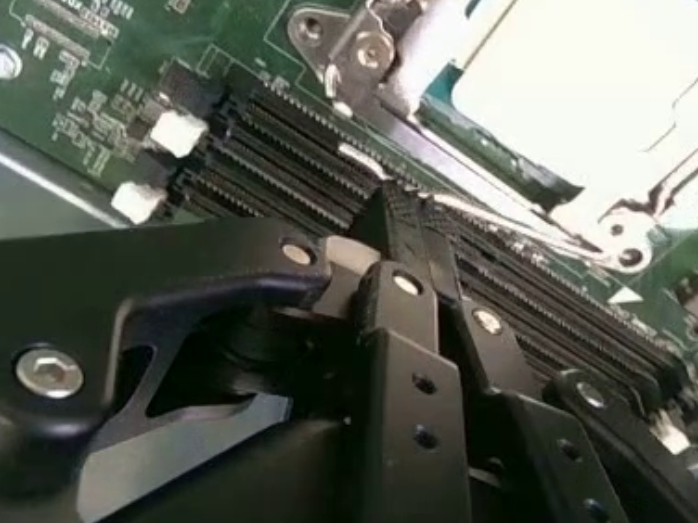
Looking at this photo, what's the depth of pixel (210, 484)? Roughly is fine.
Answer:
7 centimeters
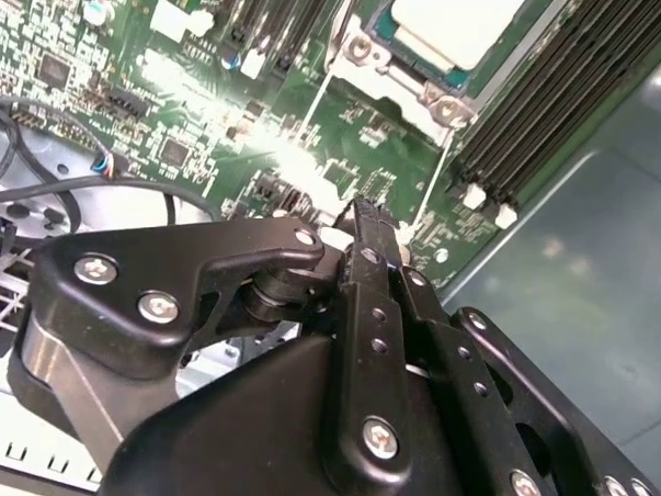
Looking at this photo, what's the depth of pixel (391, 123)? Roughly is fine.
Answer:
20 centimeters
